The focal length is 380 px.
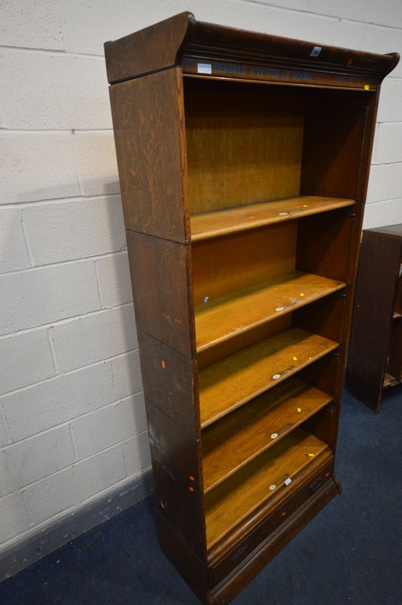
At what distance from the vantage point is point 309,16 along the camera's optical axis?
165 centimetres

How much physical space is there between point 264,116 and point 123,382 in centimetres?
121

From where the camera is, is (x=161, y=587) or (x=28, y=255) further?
(x=161, y=587)

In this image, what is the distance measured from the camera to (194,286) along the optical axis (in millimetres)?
1389

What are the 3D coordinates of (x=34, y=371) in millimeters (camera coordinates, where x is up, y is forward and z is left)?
(-256, 1396, 617)

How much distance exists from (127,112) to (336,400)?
1.44 m

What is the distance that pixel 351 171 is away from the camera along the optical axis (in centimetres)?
140

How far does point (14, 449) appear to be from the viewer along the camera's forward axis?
4.74 feet

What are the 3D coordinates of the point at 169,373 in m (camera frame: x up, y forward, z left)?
(-0.22, 1.19, 0.10)

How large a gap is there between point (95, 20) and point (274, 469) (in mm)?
1835

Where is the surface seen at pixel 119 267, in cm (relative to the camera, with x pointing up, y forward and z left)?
(14, 145, 32)

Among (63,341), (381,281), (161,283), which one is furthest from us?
(381,281)

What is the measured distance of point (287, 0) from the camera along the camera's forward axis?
155cm

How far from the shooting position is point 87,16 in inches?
45.5

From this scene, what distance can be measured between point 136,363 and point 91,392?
22 cm

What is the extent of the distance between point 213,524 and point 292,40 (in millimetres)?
1612

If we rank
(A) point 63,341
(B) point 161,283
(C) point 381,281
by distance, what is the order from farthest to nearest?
1. (C) point 381,281
2. (A) point 63,341
3. (B) point 161,283

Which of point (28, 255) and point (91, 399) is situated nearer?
point (28, 255)

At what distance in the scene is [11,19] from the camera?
1.06 m

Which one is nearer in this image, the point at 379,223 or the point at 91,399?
the point at 91,399

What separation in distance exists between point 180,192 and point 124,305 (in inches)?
28.3

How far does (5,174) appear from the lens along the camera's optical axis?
1.16m

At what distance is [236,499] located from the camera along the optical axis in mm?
1561
